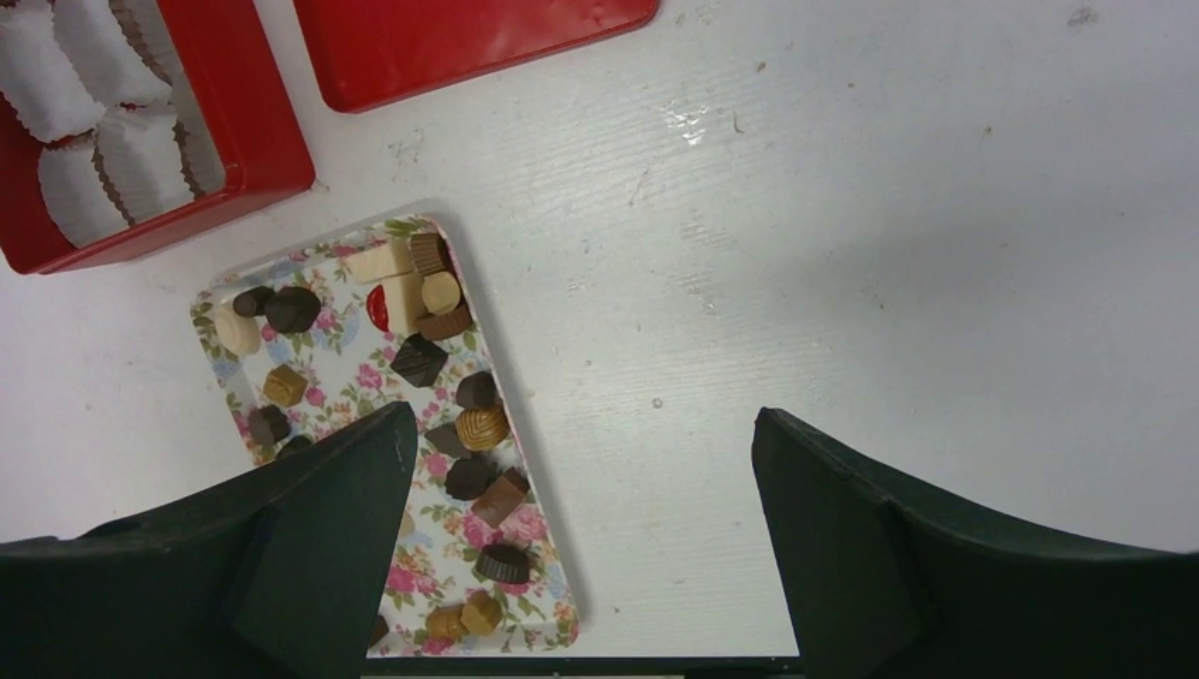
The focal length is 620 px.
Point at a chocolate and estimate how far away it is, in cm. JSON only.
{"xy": [293, 307], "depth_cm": 39.3}
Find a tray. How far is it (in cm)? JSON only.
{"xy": [338, 354], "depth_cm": 40.7}
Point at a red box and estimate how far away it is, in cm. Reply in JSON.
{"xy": [218, 36], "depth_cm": 32.8}
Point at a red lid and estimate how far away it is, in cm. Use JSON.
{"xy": [393, 48], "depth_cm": 34.0}
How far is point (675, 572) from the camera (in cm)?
38.4
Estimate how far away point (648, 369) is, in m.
0.35
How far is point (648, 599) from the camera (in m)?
0.40
